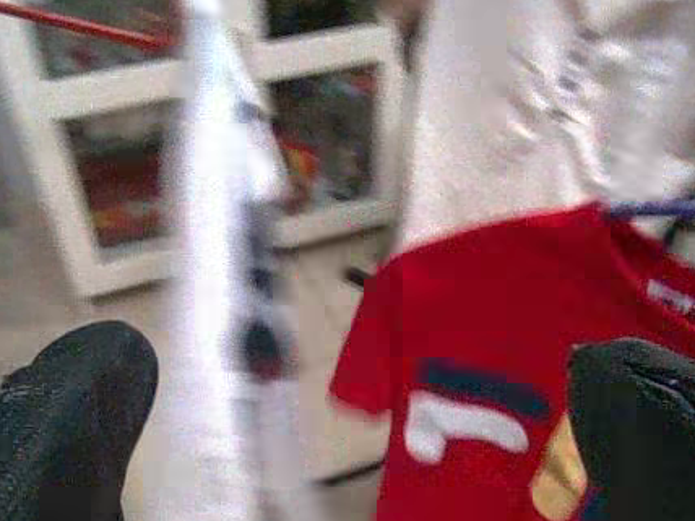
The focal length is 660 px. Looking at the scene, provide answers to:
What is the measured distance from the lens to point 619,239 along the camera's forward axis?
32.3cm

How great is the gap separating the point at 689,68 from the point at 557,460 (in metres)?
0.448

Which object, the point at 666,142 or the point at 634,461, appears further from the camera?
the point at 666,142

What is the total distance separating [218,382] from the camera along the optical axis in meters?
0.344

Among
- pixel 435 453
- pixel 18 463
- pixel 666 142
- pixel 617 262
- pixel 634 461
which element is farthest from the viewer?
pixel 666 142

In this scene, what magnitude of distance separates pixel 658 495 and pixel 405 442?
0.384 meters

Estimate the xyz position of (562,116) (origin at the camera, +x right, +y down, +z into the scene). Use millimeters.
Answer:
(220, -147, 694)

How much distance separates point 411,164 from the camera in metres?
0.779

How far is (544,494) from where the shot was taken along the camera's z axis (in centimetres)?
41.9

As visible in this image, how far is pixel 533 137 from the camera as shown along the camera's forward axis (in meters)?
0.712

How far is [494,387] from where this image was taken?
40.3 cm

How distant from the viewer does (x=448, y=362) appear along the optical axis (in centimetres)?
40.4

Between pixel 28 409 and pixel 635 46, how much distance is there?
69.5cm

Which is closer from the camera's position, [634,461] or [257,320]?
[634,461]

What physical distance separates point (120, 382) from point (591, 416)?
2.63 inches

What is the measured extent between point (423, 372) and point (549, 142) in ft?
1.287

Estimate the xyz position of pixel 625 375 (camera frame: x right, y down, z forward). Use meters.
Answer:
(0.036, 0.015, 0.086)

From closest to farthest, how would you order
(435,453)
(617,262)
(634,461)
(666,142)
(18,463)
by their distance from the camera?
(18,463) → (634,461) → (617,262) → (435,453) → (666,142)

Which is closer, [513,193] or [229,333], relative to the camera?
[229,333]

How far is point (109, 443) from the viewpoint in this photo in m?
0.079

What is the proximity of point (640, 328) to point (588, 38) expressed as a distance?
410 millimetres

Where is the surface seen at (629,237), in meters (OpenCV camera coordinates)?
(0.134, -0.010, 0.322)

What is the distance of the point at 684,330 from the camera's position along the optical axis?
0.321m
